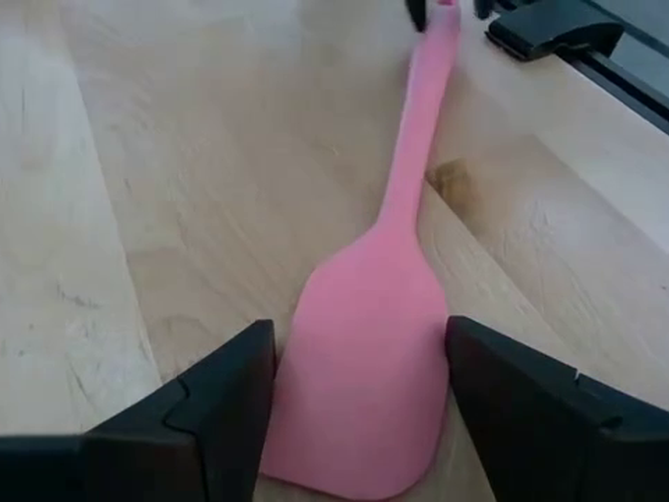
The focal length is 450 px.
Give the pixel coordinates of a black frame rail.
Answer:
(590, 41)

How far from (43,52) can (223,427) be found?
13.7 centimetres

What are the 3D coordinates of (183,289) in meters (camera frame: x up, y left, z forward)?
(-0.008, 0.033, 0.098)

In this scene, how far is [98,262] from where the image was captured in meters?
0.099

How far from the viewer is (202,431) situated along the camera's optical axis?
0.194 feet

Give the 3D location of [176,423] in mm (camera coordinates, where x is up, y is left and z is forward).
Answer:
(-23, 21, 59)

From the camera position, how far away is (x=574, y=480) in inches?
2.46

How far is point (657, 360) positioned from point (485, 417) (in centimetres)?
3.9

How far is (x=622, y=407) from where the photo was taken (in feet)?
0.211

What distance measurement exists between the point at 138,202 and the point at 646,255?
0.400 ft

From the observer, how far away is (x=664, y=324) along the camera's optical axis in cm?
9.9

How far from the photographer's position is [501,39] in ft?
0.510

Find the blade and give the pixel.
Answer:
(360, 384)

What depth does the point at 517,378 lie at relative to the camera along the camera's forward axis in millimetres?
76

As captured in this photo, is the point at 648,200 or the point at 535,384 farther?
the point at 648,200

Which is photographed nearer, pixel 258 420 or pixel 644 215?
pixel 258 420

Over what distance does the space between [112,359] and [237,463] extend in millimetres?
35

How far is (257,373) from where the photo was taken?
0.273 feet
